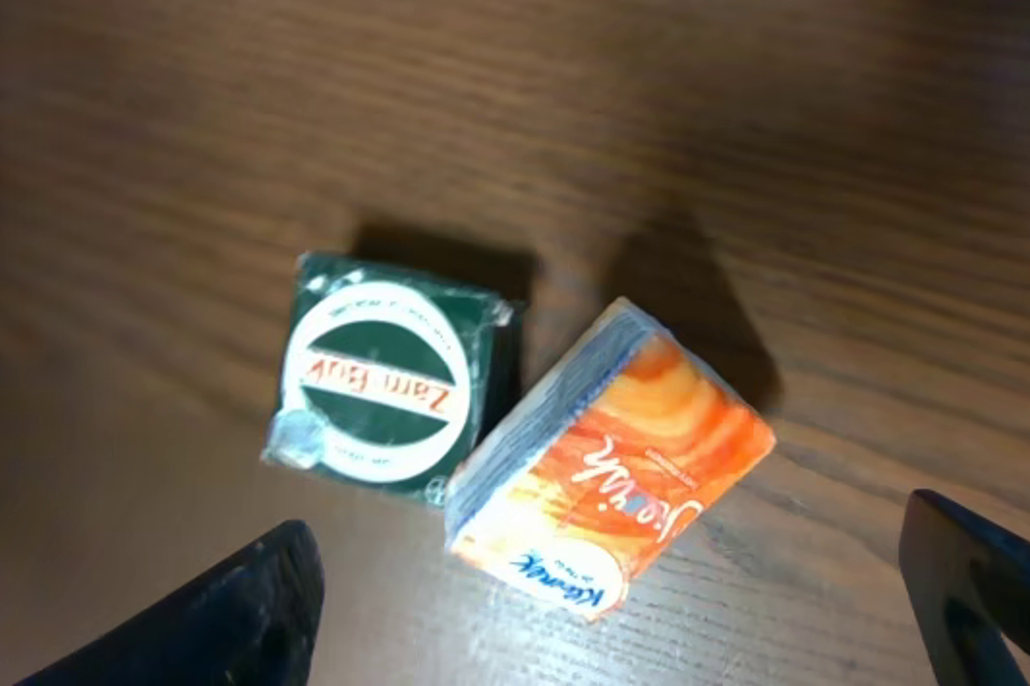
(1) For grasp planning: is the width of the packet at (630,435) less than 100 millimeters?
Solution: yes
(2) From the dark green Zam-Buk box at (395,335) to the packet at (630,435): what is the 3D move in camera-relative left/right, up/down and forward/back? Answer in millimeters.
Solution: right by 63 / down by 23 / back by 29
